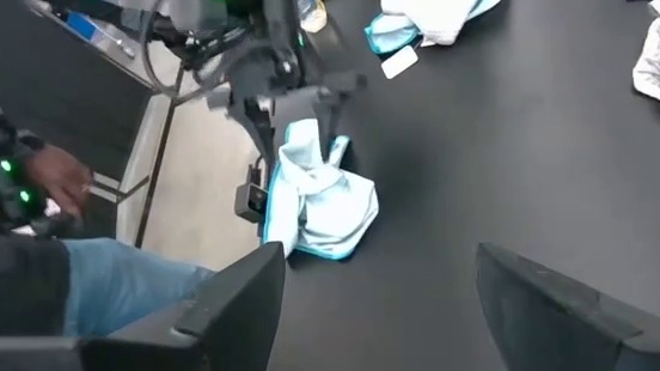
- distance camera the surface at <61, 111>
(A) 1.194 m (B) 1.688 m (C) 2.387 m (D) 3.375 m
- (C) 2.387 m
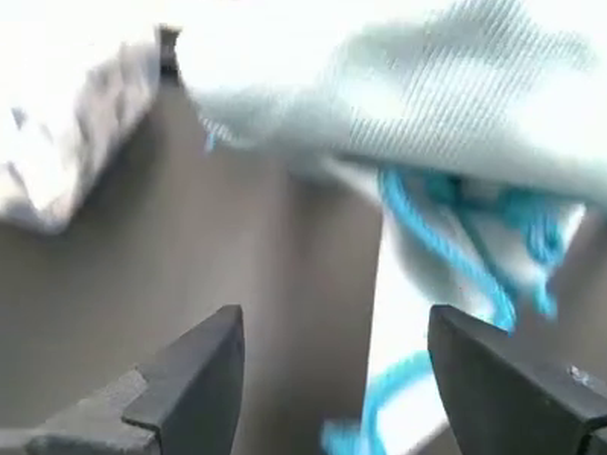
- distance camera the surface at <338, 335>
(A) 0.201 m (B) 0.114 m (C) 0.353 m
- (C) 0.353 m
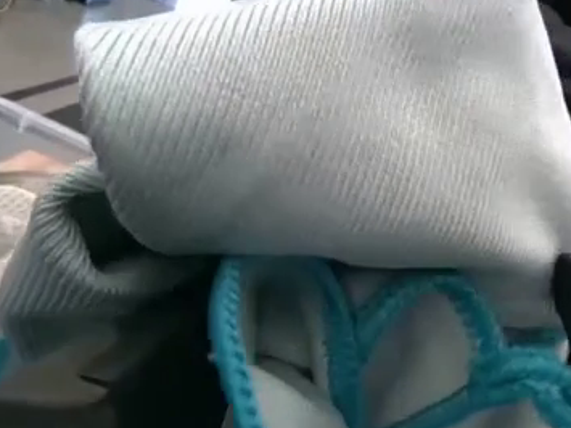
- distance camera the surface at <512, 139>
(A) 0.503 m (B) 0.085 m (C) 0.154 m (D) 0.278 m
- (B) 0.085 m
